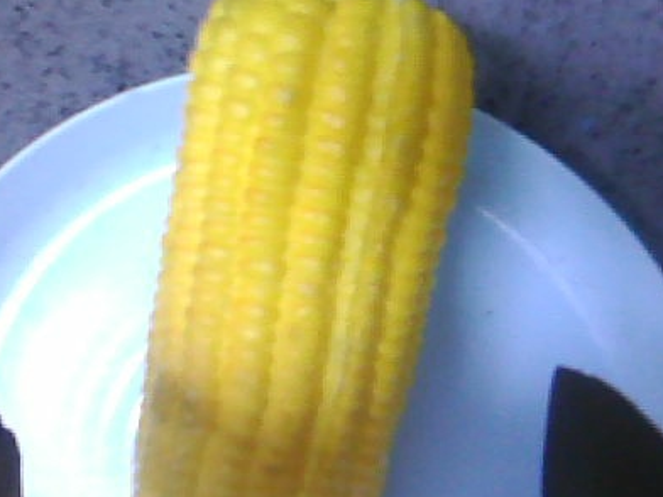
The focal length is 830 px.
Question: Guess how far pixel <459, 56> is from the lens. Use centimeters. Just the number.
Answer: 14.3

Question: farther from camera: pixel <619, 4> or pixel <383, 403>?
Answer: pixel <619, 4>

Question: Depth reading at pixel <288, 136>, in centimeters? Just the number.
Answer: 13.5

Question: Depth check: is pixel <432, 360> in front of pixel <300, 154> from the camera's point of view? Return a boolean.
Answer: false

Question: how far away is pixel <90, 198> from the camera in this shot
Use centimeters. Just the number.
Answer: 19.0

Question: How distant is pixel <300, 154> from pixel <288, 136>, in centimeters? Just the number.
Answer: 0.4

